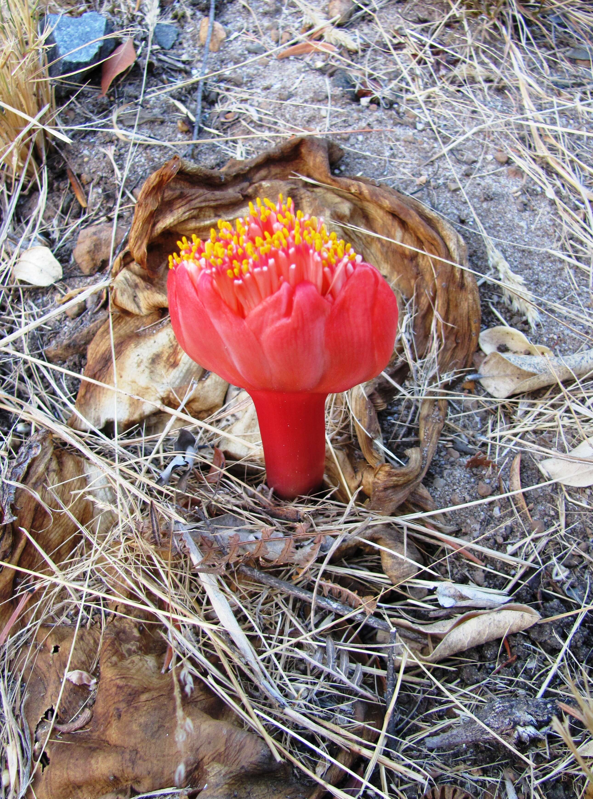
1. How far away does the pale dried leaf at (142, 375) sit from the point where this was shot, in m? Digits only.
0.281
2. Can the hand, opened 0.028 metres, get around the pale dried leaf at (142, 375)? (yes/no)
No.
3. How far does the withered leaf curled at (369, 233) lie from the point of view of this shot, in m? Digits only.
0.281
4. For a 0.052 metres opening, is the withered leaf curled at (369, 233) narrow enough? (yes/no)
No.
